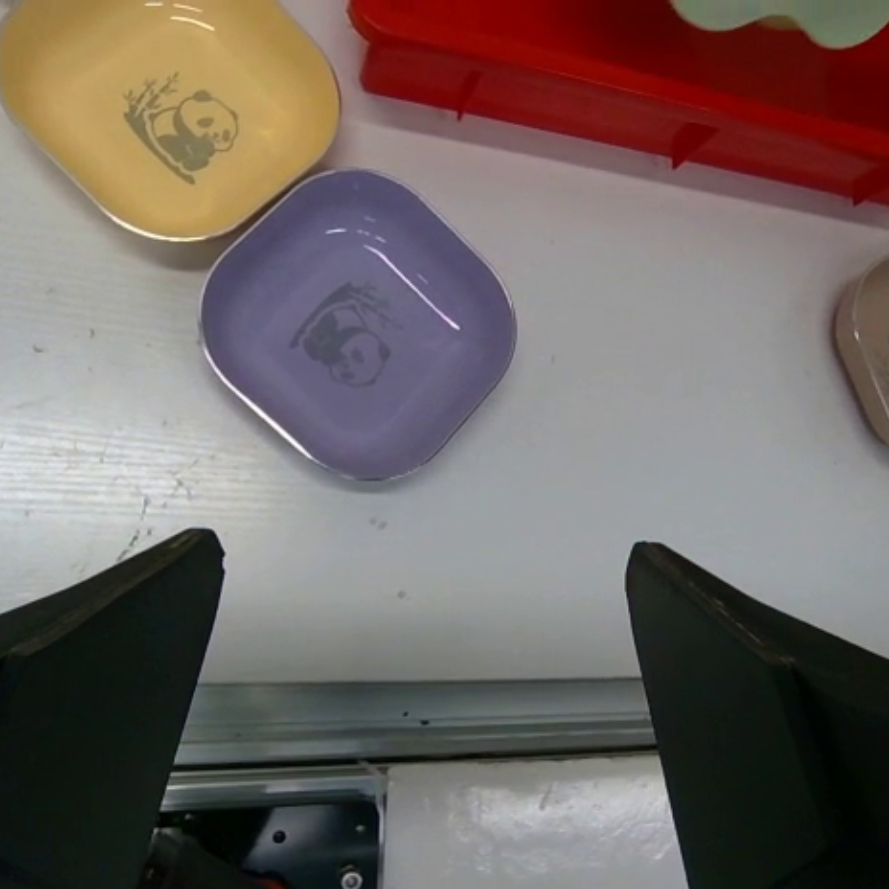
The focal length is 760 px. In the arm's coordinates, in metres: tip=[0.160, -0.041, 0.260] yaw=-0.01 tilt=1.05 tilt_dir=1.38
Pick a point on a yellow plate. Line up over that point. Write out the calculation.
Yellow plate: at (184, 113)
Going straight down, the gripper lands at: (294, 564)
Offset right in the picture ≈ -0.066 m
Offset up in the picture ≈ 0.236 m
Picture right, in the arm's axes = (cos(yaw), sin(yaw)) = (cos(-0.01), sin(-0.01)) = (1.000, -0.010)
Picture up, in the arm's axes = (-sin(yaw), cos(yaw)) = (0.010, 1.000)
Move = offset right · picture right + offset up · picture up = -0.066 · (1.000, -0.010) + 0.236 · (0.010, 1.000) = (-0.064, 0.237) m
New position = tip + move = (0.160, -0.041) + (-0.064, 0.237) = (0.096, 0.196) m
Length of the move = √((-0.064)² + 0.237²) = 0.245 m
Already lined up (within 0.02 m)? 0.245 ≥ 0.02, so no
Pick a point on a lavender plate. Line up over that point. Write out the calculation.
Lavender plate: at (359, 324)
Going straight down, the gripper lands at: (294, 564)
Offset right in the picture ≈ 0.031 m
Offset up in the picture ≈ 0.129 m
Picture right, in the arm's axes = (cos(yaw), sin(yaw)) = (cos(-0.01), sin(-0.01)) = (1.000, -0.010)
Picture up, in the arm's axes = (-sin(yaw), cos(yaw)) = (0.010, 1.000)
Move = offset right · picture right + offset up · picture up = 0.031 · (1.000, -0.010) + 0.129 · (0.010, 1.000) = (0.032, 0.129) m
New position = tip + move = (0.160, -0.041) + (0.032, 0.129) = (0.192, 0.088) m
Length of the move = √(0.032² + 0.129²) = 0.133 m
Already lined up (within 0.02 m)? 0.133 ≥ 0.02, so no
